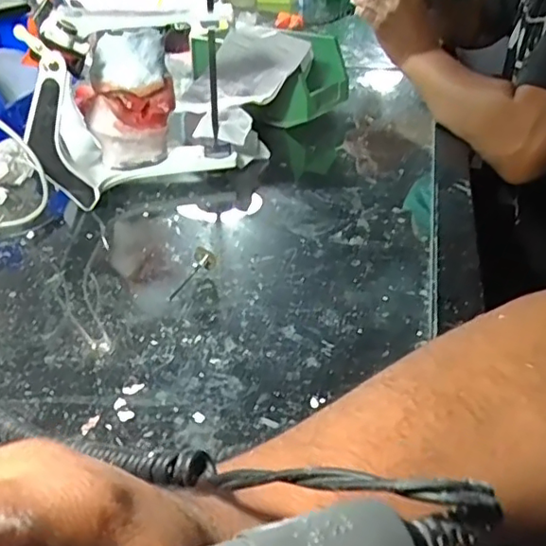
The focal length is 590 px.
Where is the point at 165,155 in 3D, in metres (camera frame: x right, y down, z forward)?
(-0.100, -0.109, 0.542)

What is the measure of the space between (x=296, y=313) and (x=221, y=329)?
5.1cm

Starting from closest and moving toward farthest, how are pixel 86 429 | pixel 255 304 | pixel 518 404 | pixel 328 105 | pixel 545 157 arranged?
1. pixel 518 404
2. pixel 86 429
3. pixel 255 304
4. pixel 545 157
5. pixel 328 105

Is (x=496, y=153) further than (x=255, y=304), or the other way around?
(x=496, y=153)

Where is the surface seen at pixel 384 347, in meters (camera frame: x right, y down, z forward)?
(0.068, 0.046, 0.362)

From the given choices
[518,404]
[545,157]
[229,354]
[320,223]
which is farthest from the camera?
[545,157]

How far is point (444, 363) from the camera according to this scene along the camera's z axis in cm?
25.4

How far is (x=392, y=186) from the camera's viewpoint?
55.6 cm

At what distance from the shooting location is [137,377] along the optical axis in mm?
334

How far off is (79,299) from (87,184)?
0.13 metres

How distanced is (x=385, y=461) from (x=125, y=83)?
0.39m

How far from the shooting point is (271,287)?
411 mm

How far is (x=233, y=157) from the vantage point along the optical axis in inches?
22.11

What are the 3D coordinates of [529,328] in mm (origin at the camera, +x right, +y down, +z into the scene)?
(112, 24, 263)

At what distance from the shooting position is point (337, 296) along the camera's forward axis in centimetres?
40.4

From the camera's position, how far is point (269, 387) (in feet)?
1.08

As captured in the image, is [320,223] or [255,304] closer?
[255,304]

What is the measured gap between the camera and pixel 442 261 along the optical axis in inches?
17.65

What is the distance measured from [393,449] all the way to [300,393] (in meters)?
0.12

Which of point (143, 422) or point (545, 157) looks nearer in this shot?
point (143, 422)

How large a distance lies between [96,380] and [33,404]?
35mm

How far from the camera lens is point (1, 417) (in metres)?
0.27

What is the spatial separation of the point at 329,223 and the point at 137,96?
19.5cm
